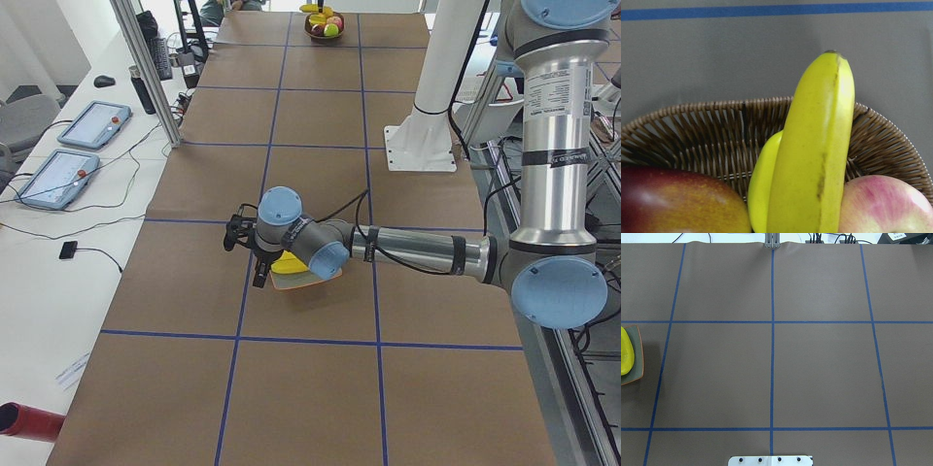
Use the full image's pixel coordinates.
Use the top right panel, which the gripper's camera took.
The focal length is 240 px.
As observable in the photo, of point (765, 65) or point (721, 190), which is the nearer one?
point (721, 190)

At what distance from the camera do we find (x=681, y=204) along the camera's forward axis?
0.17 meters

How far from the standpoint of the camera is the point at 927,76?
0.27 metres

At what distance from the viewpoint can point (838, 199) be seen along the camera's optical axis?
13.2 cm

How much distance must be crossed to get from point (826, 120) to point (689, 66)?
0.518 feet

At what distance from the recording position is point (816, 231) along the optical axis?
0.12m

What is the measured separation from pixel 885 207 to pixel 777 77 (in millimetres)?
149

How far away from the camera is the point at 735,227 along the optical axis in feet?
0.59

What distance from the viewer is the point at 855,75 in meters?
0.26

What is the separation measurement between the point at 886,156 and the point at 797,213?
141 millimetres

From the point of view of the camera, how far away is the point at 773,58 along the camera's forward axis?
246 mm

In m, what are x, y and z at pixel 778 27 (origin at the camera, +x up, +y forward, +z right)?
(0.091, 0.247, 0.002)

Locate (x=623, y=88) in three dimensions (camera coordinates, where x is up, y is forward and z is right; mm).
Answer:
(25, 227, -142)

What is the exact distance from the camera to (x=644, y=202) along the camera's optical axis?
0.547ft

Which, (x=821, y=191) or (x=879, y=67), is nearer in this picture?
(x=821, y=191)

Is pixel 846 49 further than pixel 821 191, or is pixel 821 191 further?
pixel 846 49

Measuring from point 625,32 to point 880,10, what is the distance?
25.9 cm

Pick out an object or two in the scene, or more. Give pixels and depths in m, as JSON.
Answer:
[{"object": "banana", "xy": [814, 158], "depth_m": 0.128}, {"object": "pink apple", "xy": [891, 211], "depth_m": 0.172}, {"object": "basket", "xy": [690, 137], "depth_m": 0.214}, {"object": "red-yellow mango", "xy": [675, 206], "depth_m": 0.170}]
